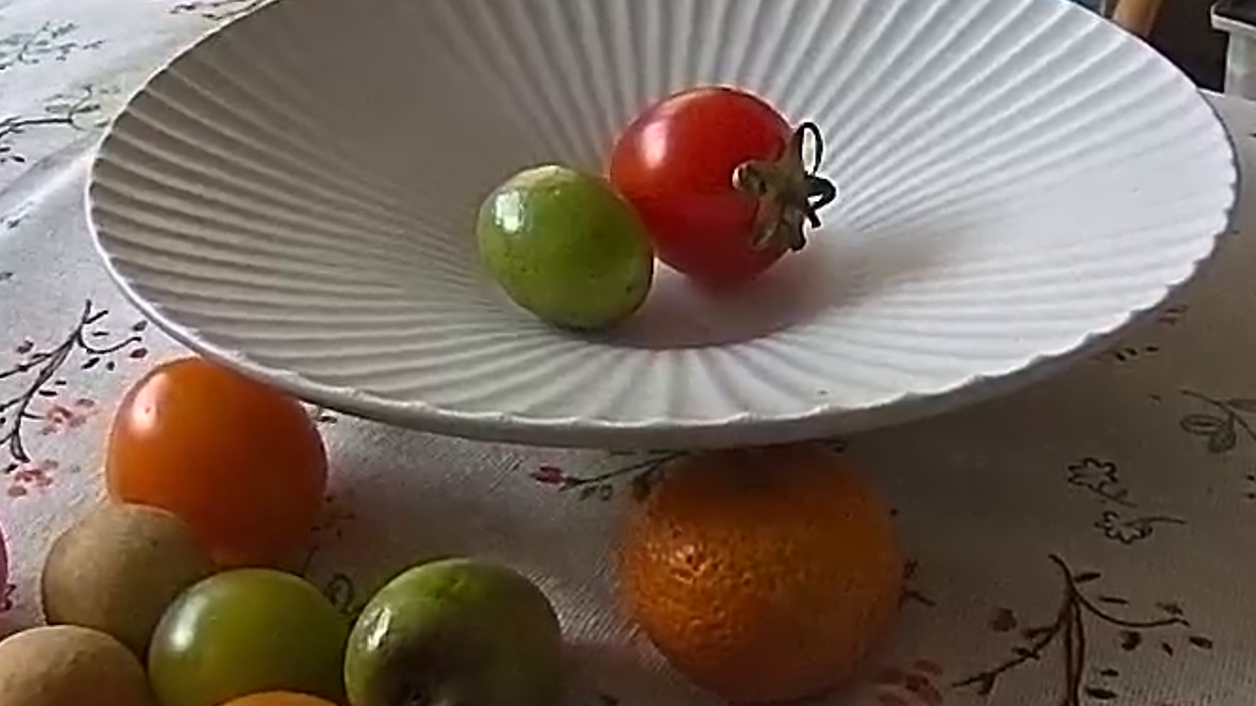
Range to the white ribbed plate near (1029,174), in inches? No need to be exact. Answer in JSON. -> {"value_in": 10}
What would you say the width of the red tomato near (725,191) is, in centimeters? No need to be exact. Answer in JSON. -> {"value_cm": 4}
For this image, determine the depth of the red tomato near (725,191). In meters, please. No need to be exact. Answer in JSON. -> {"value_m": 0.24}
